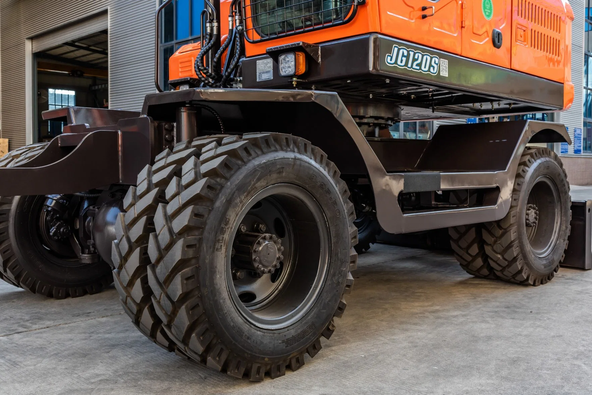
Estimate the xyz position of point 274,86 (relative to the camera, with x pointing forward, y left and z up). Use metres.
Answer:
(3.71, 0.14, 0.75)

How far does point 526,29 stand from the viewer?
4.74 m

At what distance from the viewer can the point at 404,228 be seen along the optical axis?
352 cm

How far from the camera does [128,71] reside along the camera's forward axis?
649 inches

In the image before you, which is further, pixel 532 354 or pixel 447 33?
pixel 447 33

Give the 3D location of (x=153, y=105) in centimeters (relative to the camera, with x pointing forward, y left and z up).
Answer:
(292, 75, 49)

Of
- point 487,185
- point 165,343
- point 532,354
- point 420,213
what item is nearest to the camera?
point 165,343

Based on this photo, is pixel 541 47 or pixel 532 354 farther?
pixel 541 47

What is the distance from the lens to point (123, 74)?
16.6 meters

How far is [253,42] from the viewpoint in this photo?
384 centimetres

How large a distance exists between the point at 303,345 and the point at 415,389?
22.9 inches

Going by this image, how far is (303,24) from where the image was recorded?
3.54 metres

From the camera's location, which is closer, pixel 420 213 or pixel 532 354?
pixel 532 354

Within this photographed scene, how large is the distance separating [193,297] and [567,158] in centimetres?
2347

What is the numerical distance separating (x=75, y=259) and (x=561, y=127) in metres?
4.65

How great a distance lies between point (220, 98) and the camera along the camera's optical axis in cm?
264

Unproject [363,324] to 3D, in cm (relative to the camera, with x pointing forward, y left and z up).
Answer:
(368, -45, -84)

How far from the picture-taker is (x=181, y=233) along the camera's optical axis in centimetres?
236

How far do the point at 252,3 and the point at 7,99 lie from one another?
74.6 feet

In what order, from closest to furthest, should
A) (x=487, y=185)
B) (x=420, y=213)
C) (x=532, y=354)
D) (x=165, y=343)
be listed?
(x=165, y=343), (x=532, y=354), (x=420, y=213), (x=487, y=185)

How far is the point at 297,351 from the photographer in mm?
2787

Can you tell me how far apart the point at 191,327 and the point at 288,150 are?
3.22 ft

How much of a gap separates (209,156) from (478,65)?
2.53m
